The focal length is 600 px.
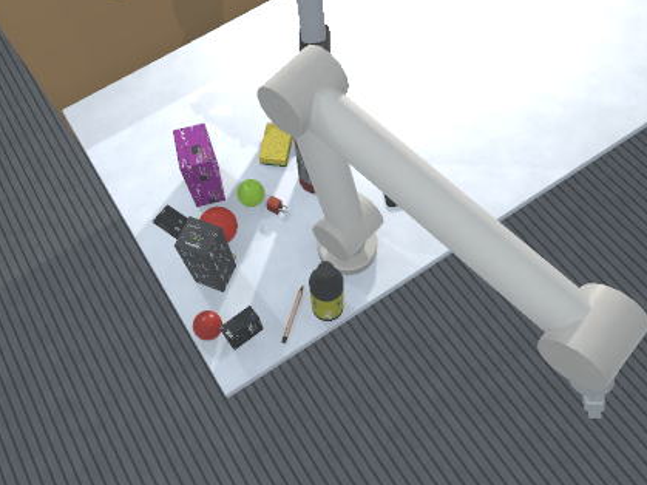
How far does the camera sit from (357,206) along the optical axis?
110.9cm

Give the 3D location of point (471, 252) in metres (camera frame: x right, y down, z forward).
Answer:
(0.199, 0.013, 0.829)

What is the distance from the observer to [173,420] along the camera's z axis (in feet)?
6.584

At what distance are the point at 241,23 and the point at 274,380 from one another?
1.159 metres

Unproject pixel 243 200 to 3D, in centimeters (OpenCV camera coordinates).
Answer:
(-17.4, -9.2, 129.2)

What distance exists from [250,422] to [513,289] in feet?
4.554

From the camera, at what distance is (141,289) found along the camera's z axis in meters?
2.205

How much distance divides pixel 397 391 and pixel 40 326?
4.268 feet

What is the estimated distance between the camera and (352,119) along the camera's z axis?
86.0 centimetres

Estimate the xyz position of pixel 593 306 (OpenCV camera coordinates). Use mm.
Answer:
(345, 82, 803)

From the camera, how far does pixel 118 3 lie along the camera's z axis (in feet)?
4.331

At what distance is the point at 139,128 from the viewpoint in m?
1.428

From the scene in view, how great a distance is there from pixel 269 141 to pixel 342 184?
38.6 cm

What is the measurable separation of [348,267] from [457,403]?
1000 millimetres

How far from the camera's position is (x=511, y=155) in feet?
4.496

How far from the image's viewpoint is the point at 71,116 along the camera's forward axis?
1.450 m

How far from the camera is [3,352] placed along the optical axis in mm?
2114

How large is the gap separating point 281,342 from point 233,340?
0.101 metres
